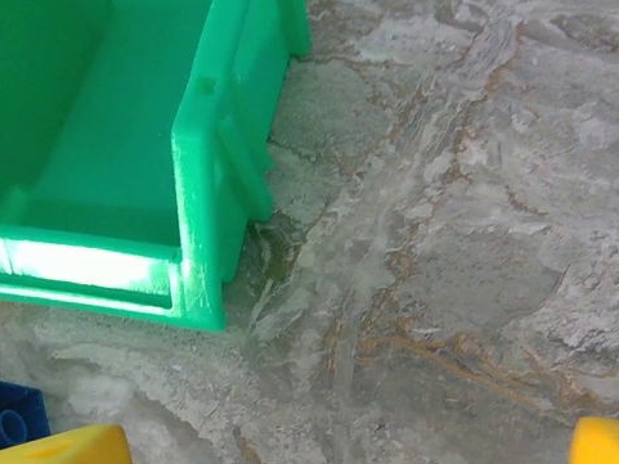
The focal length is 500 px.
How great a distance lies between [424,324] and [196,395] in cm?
8.8

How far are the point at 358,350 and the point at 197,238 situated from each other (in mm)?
73

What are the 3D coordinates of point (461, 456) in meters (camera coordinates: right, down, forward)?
(0.051, 0.075, 0.161)

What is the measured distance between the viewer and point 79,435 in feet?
0.28

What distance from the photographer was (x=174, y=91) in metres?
0.25

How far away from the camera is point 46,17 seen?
233 mm

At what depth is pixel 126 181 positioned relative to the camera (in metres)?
0.23

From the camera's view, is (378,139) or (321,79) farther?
(321,79)

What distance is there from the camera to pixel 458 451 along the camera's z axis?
0.16 meters

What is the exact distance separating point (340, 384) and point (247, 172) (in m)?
0.08

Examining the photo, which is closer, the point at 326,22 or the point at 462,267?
the point at 462,267

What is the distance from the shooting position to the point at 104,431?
0.09m

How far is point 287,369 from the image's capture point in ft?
0.60

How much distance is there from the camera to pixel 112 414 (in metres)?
0.19

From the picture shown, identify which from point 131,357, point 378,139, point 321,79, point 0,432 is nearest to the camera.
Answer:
point 0,432

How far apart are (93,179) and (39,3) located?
0.255ft

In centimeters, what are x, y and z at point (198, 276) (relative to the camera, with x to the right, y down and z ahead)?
(-3.4, 1.4, 15.7)

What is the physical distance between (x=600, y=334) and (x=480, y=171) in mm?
79

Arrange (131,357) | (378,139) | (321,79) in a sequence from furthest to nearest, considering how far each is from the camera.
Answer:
1. (321,79)
2. (378,139)
3. (131,357)

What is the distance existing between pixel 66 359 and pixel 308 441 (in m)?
0.10

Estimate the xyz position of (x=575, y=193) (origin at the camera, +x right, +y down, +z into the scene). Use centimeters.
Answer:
(10.7, -1.6, 19.5)

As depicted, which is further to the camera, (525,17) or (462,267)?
(525,17)

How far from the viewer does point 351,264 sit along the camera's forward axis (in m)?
0.20
